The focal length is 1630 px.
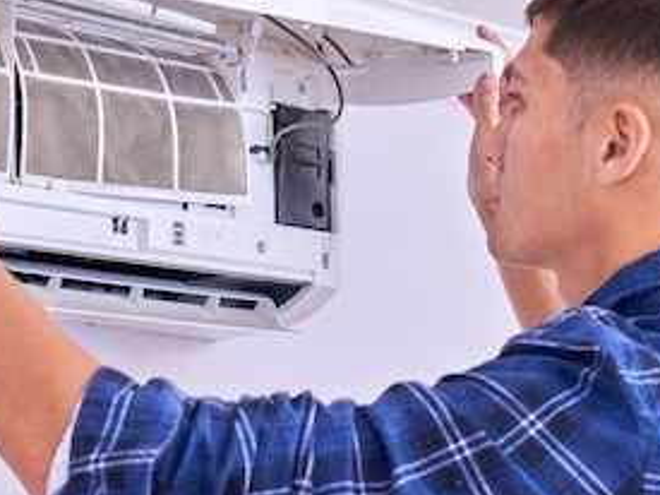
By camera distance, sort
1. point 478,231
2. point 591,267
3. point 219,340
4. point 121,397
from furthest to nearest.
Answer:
1. point 478,231
2. point 219,340
3. point 591,267
4. point 121,397

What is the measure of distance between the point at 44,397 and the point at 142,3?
76cm

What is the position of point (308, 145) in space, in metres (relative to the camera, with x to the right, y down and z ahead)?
(-0.02, -0.11, 1.75)

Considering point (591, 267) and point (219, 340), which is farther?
point (219, 340)

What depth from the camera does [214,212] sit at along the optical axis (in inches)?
64.9

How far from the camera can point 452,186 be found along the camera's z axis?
7.60 feet

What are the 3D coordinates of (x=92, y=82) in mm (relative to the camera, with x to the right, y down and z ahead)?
(-228, -158, 1556)

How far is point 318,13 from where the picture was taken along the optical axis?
1506 millimetres

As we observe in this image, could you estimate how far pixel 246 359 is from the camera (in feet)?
6.60

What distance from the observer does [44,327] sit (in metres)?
0.84

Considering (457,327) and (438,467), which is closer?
(438,467)

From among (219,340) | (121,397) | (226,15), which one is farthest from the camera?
(219,340)

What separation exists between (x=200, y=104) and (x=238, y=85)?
7 centimetres

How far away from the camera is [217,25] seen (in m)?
1.60

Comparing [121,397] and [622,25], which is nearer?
[121,397]

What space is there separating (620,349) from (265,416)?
0.19m

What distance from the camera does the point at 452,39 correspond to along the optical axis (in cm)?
160

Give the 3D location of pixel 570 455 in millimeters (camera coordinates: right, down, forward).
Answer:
(122, 106, 850)

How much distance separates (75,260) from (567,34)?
0.68 m

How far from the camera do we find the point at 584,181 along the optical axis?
1056 mm

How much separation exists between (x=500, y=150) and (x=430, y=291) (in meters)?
1.12

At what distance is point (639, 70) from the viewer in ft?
3.44

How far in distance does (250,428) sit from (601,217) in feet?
1.06
